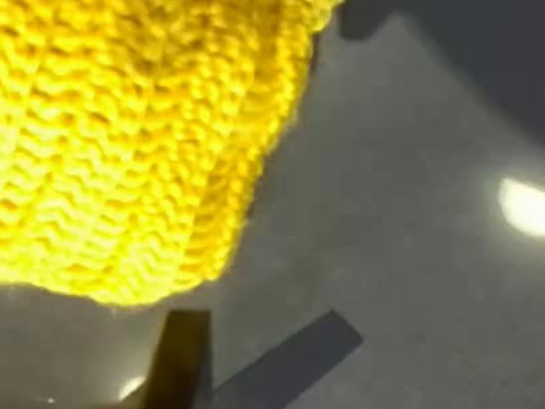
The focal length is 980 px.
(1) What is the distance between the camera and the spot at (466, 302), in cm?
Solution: The spot at (466, 302) is at a depth of 33.1 cm.
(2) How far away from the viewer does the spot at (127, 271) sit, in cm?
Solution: The spot at (127, 271) is at a depth of 29.5 cm.
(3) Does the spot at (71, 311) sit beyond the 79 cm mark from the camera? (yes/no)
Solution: no
